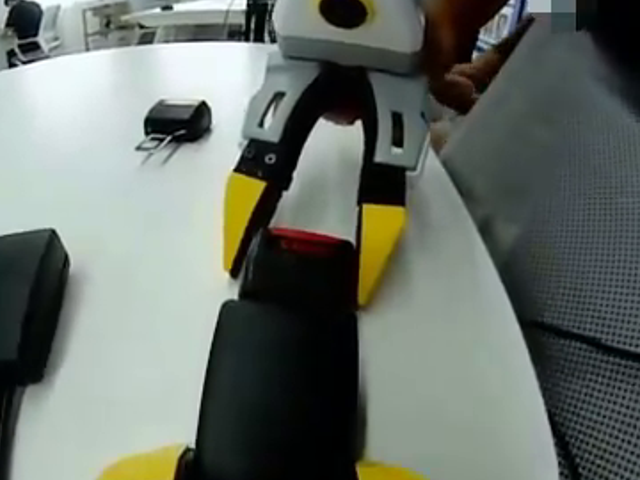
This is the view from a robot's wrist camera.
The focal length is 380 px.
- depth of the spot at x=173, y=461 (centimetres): 8.5
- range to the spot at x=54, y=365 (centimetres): 12.4
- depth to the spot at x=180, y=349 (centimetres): 14.4
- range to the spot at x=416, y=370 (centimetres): 15.5
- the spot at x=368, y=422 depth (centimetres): 13.3
